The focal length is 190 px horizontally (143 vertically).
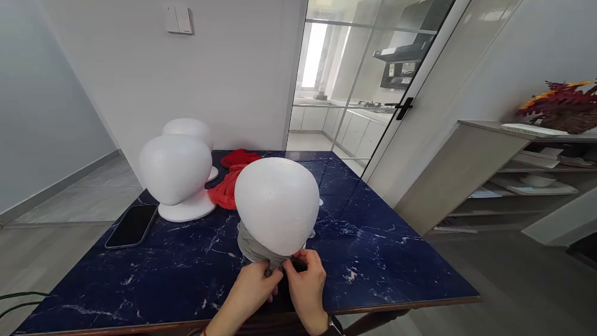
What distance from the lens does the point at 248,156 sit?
2.730ft

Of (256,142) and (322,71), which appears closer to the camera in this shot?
(256,142)

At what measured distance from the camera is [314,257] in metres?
0.368

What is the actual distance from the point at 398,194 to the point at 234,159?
4.293ft

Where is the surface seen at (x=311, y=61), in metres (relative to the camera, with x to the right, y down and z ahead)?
(0.210, -2.354, 3.070)

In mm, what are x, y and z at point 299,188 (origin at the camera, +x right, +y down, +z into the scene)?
(0, 44, 312)

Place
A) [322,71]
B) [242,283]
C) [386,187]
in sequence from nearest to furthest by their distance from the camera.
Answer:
[242,283] < [386,187] < [322,71]

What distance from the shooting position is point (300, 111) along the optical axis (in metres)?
3.073

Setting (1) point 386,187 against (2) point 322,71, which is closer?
(1) point 386,187

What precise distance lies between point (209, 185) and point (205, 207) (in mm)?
156

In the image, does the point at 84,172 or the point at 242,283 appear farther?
the point at 84,172

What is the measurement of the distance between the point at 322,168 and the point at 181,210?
0.570m

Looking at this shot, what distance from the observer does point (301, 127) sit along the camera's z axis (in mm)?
3291

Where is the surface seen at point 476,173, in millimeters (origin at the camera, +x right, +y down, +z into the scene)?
(955, 33, 1165)

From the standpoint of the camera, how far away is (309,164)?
0.856 meters

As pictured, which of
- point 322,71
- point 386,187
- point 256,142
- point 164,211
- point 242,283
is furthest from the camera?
point 322,71

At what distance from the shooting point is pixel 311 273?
34.4 cm

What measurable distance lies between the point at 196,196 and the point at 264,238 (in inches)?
10.60

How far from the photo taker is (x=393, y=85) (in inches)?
127.25

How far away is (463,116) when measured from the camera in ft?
3.701

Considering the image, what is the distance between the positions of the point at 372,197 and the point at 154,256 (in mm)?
667

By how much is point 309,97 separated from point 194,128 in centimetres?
316.1

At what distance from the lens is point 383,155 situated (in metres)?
1.492
